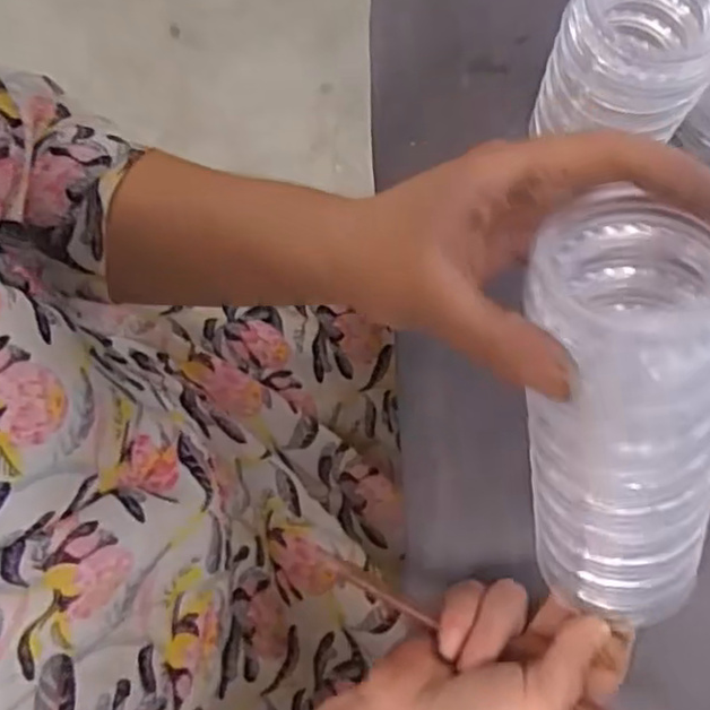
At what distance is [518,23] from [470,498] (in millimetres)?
307

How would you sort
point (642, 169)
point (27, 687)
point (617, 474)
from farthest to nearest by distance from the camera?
point (27, 687) → point (617, 474) → point (642, 169)

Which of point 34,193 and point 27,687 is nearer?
point 27,687

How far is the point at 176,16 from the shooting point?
49.81 inches

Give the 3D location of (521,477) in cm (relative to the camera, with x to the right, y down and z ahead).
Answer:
(7.9, 5.6, 37.1)

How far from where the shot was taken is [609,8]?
1.064 ft

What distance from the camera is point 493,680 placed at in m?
0.308

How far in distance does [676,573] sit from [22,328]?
262mm

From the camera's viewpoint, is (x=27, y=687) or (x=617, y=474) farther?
(x=27, y=687)

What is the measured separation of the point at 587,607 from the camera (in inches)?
13.21

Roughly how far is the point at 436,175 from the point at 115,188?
151 mm

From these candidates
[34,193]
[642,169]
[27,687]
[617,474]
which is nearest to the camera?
[642,169]

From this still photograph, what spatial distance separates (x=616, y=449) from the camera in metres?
0.244

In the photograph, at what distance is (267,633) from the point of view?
0.451 meters

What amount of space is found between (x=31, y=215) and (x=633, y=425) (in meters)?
0.260

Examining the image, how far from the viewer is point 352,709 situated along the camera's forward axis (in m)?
0.314

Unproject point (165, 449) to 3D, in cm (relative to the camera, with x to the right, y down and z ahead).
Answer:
(-8.7, 4.2, 38.3)

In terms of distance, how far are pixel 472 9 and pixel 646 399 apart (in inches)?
13.53

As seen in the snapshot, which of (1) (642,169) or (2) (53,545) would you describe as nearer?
(1) (642,169)

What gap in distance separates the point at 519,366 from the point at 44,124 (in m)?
0.246

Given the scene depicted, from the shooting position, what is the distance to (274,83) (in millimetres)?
1242

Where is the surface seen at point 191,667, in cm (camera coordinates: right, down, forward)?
(-7.0, 13.5, 37.1)

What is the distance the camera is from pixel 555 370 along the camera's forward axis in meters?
0.218
